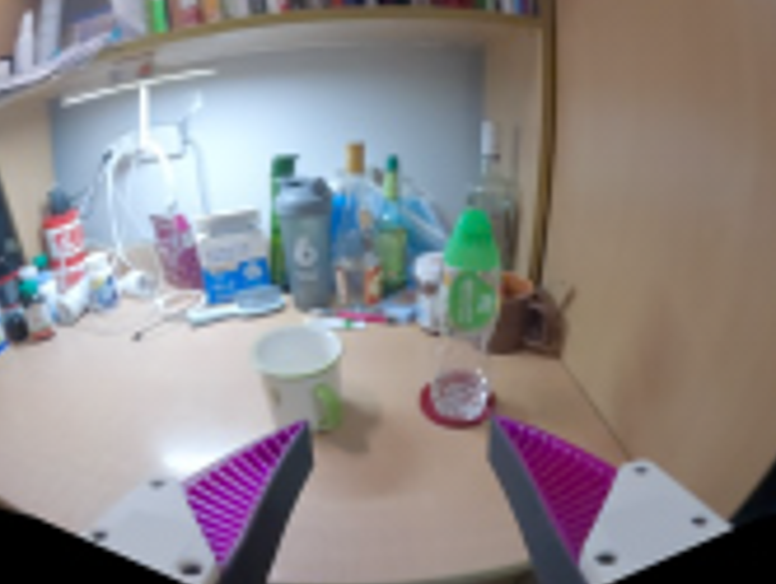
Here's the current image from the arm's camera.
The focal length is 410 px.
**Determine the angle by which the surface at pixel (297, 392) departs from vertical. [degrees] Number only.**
1

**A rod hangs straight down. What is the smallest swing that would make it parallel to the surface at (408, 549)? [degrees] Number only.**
90

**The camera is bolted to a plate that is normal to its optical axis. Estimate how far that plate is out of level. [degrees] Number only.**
63

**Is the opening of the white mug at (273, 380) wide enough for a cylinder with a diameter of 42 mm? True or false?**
True

